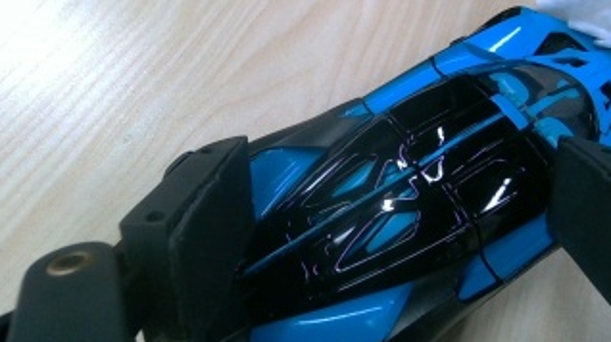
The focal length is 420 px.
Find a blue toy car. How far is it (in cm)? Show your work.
Position in the image: (402, 183)
Edge pixels: (375, 91), (483, 300)
Size in pixels = sqrt((483 - 375)^2 + (300 - 91)^2) = 235 px
Actual size: about 6.0 cm
Depth = focal length * actual size / size in pixels = 420 * 6.0 / 235 = 10.7 cm
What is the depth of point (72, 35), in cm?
16.8
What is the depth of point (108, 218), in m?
0.131
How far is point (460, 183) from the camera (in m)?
0.100
